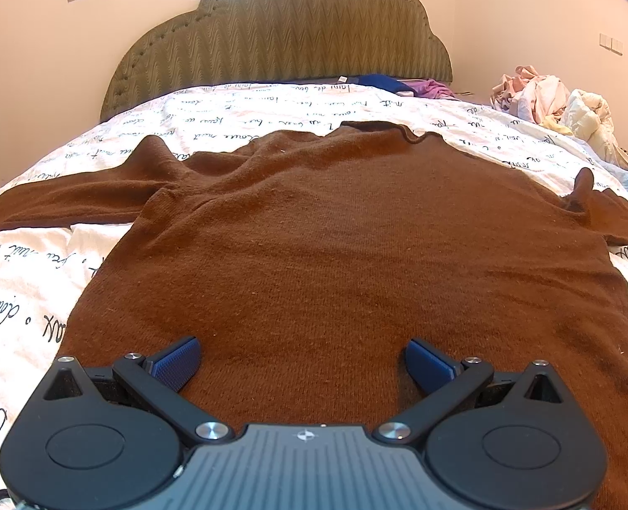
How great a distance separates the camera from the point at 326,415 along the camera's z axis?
0.341ft

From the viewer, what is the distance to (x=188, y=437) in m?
0.056

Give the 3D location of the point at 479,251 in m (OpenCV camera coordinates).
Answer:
(0.107, -0.003, 0.180)

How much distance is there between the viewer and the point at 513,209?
227mm

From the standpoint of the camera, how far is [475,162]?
300mm

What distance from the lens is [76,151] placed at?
0.319 m

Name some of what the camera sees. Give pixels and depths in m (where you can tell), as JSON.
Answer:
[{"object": "brown knit sweater", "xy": [342, 247], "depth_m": 0.179}, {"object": "white script-printed bedsheet", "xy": [29, 288]}, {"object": "green headboard", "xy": [275, 42], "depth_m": 0.925}]

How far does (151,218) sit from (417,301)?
0.553ft

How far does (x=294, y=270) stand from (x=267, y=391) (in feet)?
0.223

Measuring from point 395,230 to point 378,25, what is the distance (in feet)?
4.702

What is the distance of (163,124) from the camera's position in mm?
377

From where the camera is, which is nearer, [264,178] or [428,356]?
[428,356]

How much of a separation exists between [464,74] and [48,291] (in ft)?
7.315

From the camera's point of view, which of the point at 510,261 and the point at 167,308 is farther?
the point at 510,261

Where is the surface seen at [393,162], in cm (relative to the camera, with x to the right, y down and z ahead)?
(7.8, -9.1, 28.7)

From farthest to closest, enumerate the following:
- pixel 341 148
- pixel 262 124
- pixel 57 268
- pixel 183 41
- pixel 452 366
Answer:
pixel 183 41
pixel 262 124
pixel 341 148
pixel 57 268
pixel 452 366

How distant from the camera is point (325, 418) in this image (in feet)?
0.338

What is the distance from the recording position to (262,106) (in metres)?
0.432
